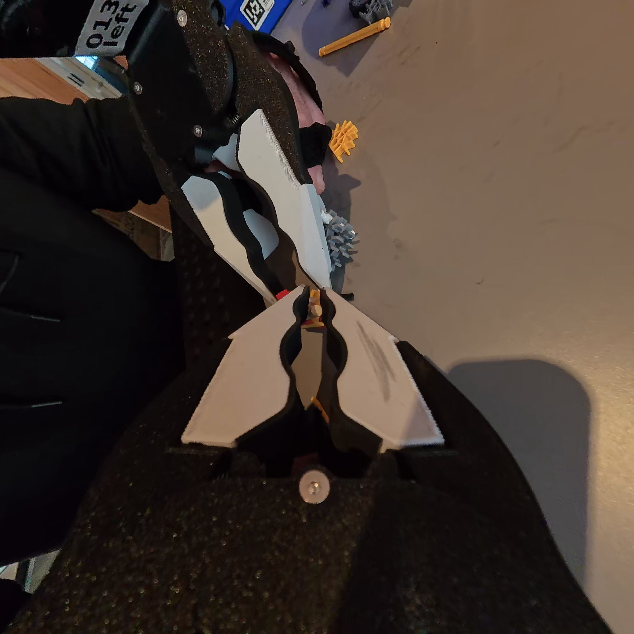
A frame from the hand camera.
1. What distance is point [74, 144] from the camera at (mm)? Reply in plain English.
The distance between the lens and point [74, 144] is 324 mm.
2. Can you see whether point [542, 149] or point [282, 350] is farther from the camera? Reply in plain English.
Between point [542, 149] and point [282, 350], the greater distance from the camera belongs to point [542, 149].
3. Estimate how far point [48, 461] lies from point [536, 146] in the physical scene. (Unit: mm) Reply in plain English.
Taking depth into account, point [536, 146] and point [48, 461] are 386 mm apart.
